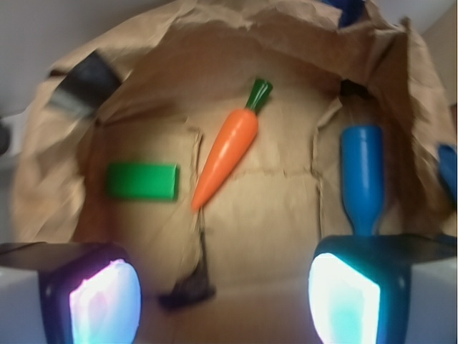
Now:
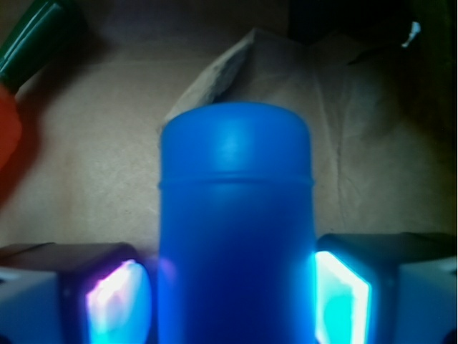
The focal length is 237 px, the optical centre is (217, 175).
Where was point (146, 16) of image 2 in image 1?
[287, 88]
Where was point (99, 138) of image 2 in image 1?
[279, 133]
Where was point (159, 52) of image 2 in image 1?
[294, 102]
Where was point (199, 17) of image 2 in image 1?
[306, 88]
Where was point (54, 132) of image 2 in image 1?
[264, 132]
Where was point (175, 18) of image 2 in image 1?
[298, 89]
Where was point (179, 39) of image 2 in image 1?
[300, 97]
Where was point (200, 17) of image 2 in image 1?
[306, 88]
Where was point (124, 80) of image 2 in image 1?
[285, 113]
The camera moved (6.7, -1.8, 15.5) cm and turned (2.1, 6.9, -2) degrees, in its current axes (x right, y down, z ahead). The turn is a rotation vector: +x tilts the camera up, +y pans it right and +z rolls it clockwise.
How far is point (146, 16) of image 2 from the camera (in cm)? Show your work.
In image 1: (287, 88)
Lens distortion: too large to triangulate
Depth by eye ≈ 7.8 cm
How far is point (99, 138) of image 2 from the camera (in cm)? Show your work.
In image 1: (279, 133)
Lens distortion: small
Without the rotation = (279, 133) rotated by (-2.1, -6.9, 2) degrees = (250, 144)
Disparity in x = 250 - 99 = 151 px
Pixels from centre = 250 - 217 = 33 px
Depth = (focal length × move right - pixels from centre × move ahead) / disparity = (237 × 6.7 - 33 × 15.5) / 151 = (1587.9 - 511.5) / 151 = 1076.4 / 151 = 7.1 cm
